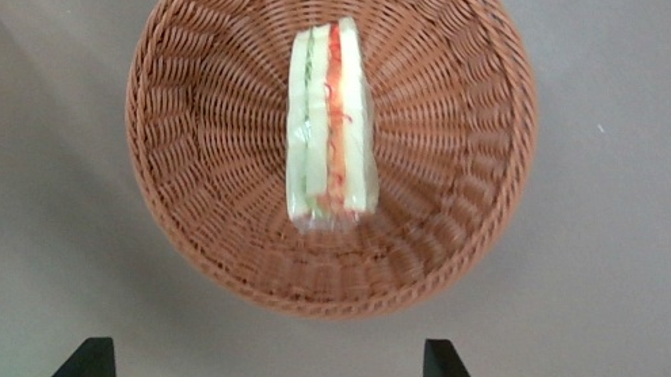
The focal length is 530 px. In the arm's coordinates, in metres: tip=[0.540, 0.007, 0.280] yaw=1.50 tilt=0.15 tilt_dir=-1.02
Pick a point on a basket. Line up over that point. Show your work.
Basket: pixel (186, 212)
Where the gripper would land: (322, 202)
Error right in the image ≈ -0.118 m
Error up in the image ≈ -0.039 m
Image right, in the arm's axes = (cos(yaw), sin(yaw)) = (cos(1.50), sin(1.50)) = (0.071, 0.997)
Image up, in the arm's axes = (-sin(yaw), cos(yaw)) = (-0.997, 0.071)
Move = error right × image right + error up × image up = -0.118 × (0.071, 0.997) + (-0.039) × (-0.997, 0.071) = (0.031, -0.120) m
Goal = tip + move = (0.540, 0.007) + (0.031, -0.120) = (0.571, -0.113) m
Distance to move = √(0.031² + (-0.120)²) = 0.124 m
Lined up before the move (within 0.02 m)? 0.124 ≥ 0.02, so no
